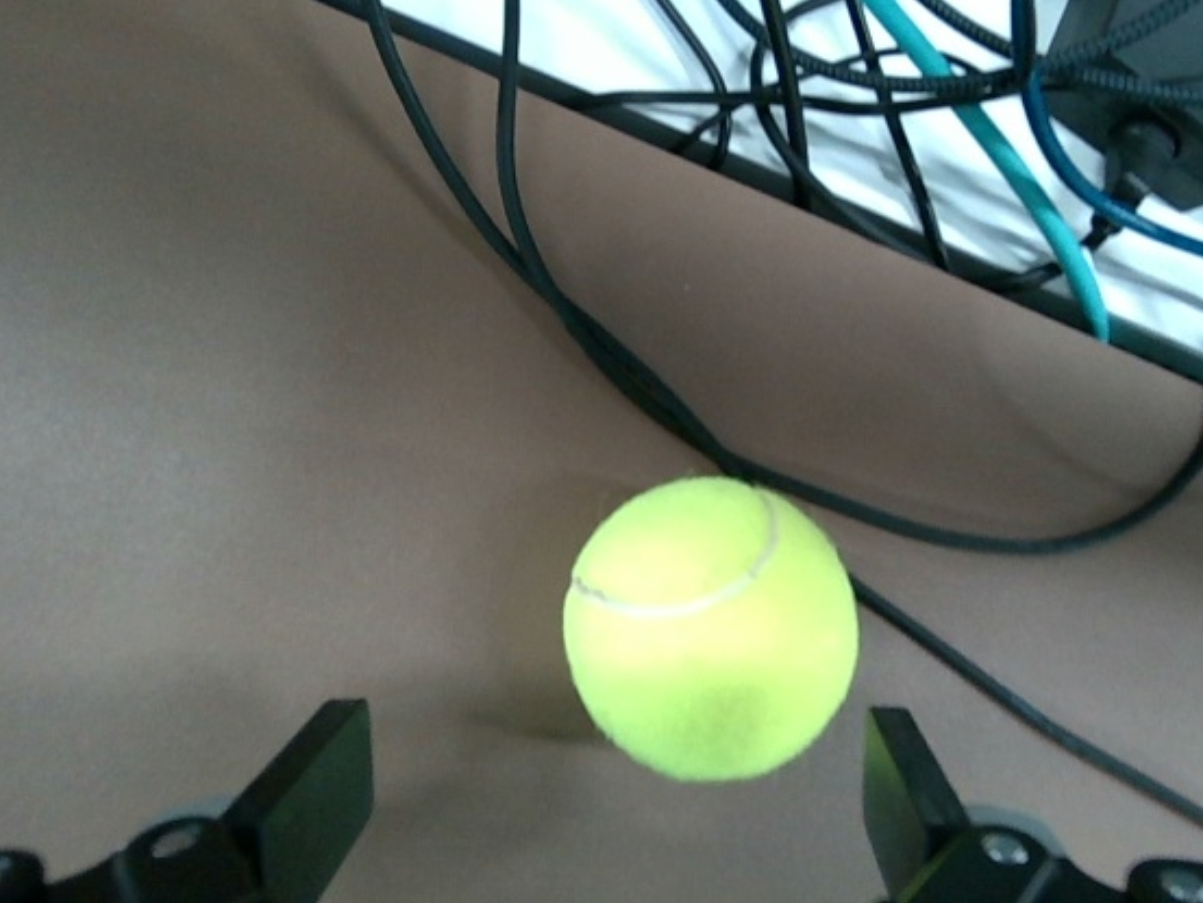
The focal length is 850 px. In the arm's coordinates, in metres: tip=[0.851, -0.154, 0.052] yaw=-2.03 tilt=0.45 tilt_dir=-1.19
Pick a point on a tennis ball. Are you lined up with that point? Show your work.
Tennis ball: at (710, 616)
Spot straight below the gripper: (623, 725)
Gap right in the picture ≈ 0.014 m
Gap up in the picture ≈ 0.020 m
Picture right, in the arm's axes = (cos(yaw), sin(yaw)) = (cos(-2.03), sin(-2.03)) = (-0.443, -0.896)
Picture up, in the arm's axes = (-sin(yaw), cos(yaw)) = (0.896, -0.443)
Move = gap right · picture right + gap up · picture up = 0.014 · (-0.443, -0.896) + 0.020 · (0.896, -0.443) = (0.012, -0.021) m
Goal = tip + move = (0.851, -0.154) + (0.012, -0.021) = (0.863, -0.175) m
Distance to move = √(0.012² + (-0.021)²) = 0.024 m
Lined up (within 0.02 m)? 0.024 ≥ 0.02, so no
